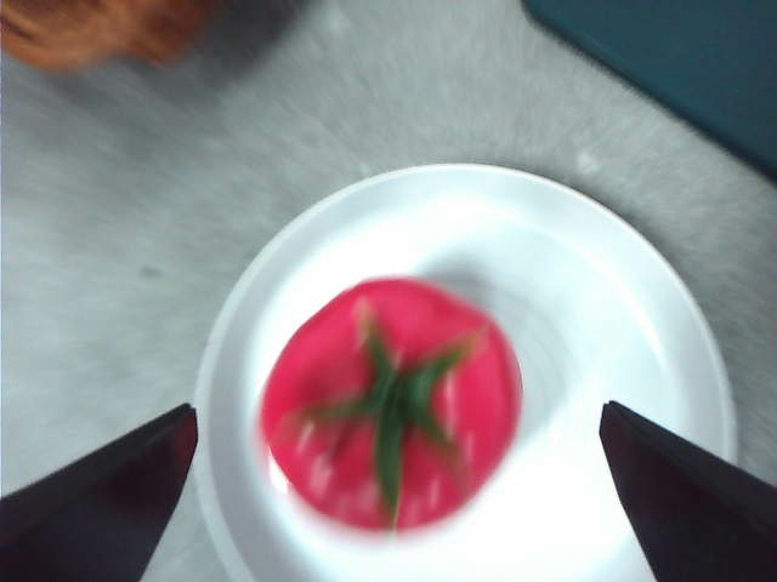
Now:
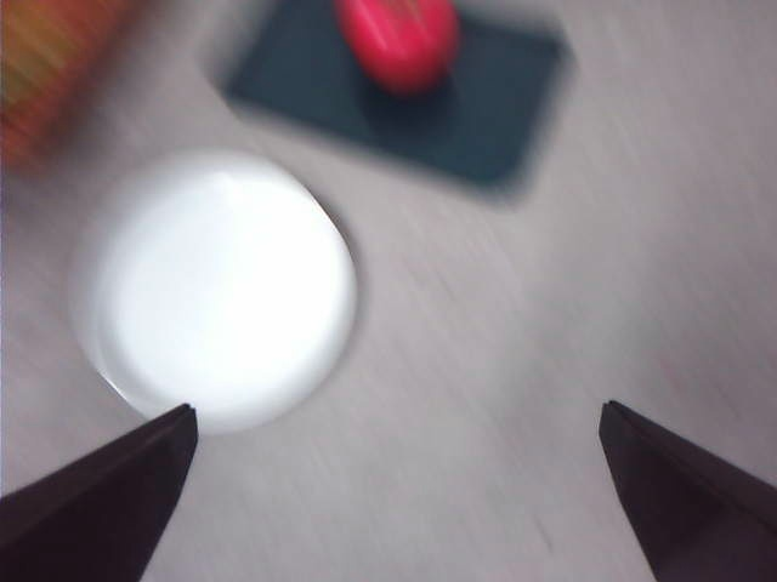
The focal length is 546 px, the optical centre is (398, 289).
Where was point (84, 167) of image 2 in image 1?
[236, 60]
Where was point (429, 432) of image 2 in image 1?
out of view
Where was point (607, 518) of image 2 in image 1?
out of view
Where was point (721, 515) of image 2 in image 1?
on the gripper
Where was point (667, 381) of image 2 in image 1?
out of view
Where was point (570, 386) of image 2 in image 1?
out of view
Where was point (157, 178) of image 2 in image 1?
[360, 114]
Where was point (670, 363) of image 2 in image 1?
out of view
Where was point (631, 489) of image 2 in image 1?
on the gripper
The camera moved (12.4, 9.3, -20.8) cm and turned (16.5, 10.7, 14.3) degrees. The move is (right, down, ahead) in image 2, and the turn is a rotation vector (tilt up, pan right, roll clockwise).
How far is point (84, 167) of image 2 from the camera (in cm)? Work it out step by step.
In image 1: (236, 60)
Lens distortion: small
With the camera's turn undone = (236, 60) rotated by (-16.5, -10.7, -14.3) degrees = (98, 276)
Shift in y = 276 - 167 = 109 px
Pixels from centre = 276 - 289 = -13 px
Depth = (focal length * move down - pixels from centre * move ahead) / shift = (546 * 9.3 - (-13) * (-20.8)) / 109 = (5077.8 - 270.4) / 109 = 4807.4 / 109 = 44.1 cm
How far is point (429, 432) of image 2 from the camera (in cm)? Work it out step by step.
In image 1: out of view, so can't triangulate
Depth ≈ 36.0 cm
